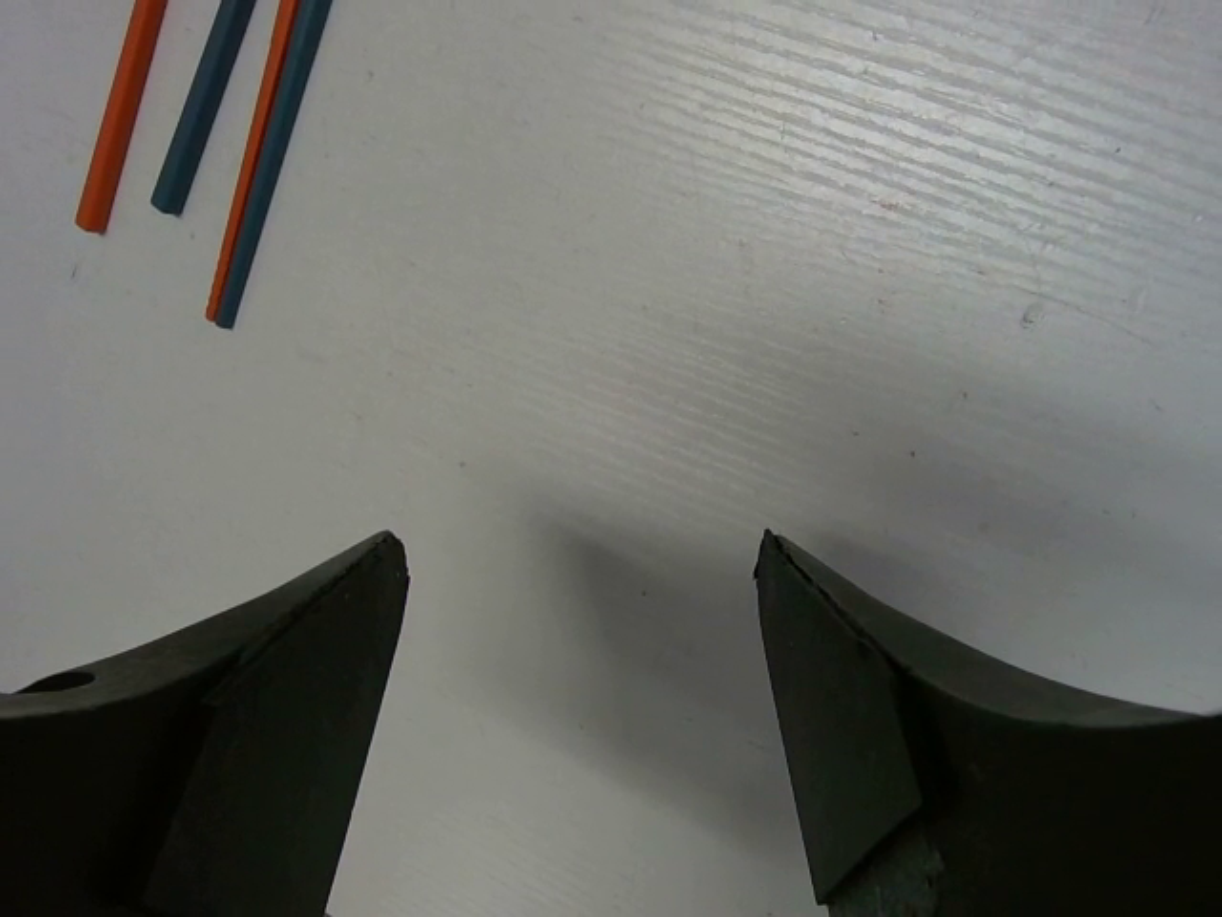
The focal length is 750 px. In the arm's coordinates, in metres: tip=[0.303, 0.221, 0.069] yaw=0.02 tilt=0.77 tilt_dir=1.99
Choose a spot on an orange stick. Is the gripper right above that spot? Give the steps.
Orange stick: at (117, 128)
Spot straight below the gripper: (662, 495)
Offset right in the image: about -0.179 m
Offset up in the image: about 0.105 m
Image right, in the arm's axes = (cos(yaw), sin(yaw)) = (cos(0.02), sin(0.02)) = (1.000, 0.020)
Image up, in the arm's axes = (-sin(yaw), cos(yaw)) = (-0.020, 1.000)
Move = offset right * image right + offset up * image up = -0.179 * (1.000, 0.020) + 0.105 * (-0.020, 1.000) = (-0.181, 0.101) m
Target = tip + move = (0.303, 0.221) + (-0.181, 0.101) = (0.122, 0.322) m
Length of the move = sqrt((-0.181)^2 + 0.101^2) = 0.207 m
Lined up (within 0.02 m)? 0.207 >= 0.02, so no
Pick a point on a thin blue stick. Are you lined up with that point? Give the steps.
Thin blue stick: at (270, 163)
Spot straight below the gripper: (662, 495)
Offset right in the image: about -0.120 m
Offset up in the image: about 0.090 m
Image right, in the arm's axes = (cos(yaw), sin(yaw)) = (cos(0.02), sin(0.02)) = (1.000, 0.020)
Image up, in the arm's axes = (-sin(yaw), cos(yaw)) = (-0.020, 1.000)
Move = offset right * image right + offset up * image up = -0.120 * (1.000, 0.020) + 0.090 * (-0.020, 1.000) = (-0.122, 0.088) m
Target = tip + move = (0.303, 0.221) + (-0.122, 0.088) = (0.181, 0.309) m
Length of the move = sqrt((-0.122)^2 + 0.088^2) = 0.150 m
Lined up (within 0.02 m)? 0.150 >= 0.02, so no
